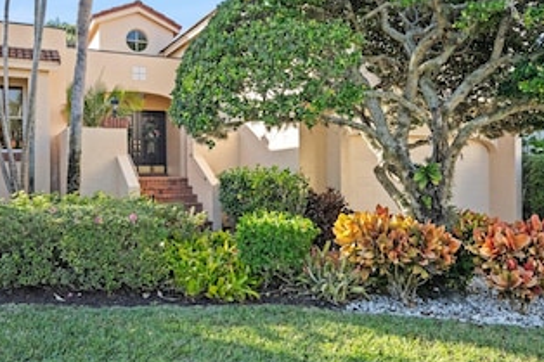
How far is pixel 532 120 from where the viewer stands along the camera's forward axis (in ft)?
30.7

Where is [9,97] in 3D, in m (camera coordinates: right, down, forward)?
(-7.20, -2.29, 15.00)

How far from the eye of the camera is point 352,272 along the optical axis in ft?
23.6

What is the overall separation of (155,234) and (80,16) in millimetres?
7765

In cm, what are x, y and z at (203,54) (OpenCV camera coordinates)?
(-93, -172, 750)

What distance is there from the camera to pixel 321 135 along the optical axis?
1332cm

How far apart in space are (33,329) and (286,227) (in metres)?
3.30

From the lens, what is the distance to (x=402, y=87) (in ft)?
29.0

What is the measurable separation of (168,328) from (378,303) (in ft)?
8.91

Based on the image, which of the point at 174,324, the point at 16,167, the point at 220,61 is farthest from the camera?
the point at 16,167

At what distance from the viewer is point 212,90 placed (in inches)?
276

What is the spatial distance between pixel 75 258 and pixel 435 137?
520 cm

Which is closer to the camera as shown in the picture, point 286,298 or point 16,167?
point 286,298

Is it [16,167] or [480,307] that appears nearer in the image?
[480,307]

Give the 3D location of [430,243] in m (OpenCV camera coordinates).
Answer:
(1.91, 0.74, 6.95)

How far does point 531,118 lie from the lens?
30.7 ft

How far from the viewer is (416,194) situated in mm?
8129

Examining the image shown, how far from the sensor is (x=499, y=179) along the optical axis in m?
14.1

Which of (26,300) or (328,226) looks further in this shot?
(328,226)

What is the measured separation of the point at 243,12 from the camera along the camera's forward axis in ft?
24.7

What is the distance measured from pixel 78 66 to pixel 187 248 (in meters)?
7.43

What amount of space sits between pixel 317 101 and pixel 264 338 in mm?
2779

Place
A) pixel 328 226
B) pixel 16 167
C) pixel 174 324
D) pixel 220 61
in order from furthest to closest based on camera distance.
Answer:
pixel 16 167
pixel 328 226
pixel 220 61
pixel 174 324
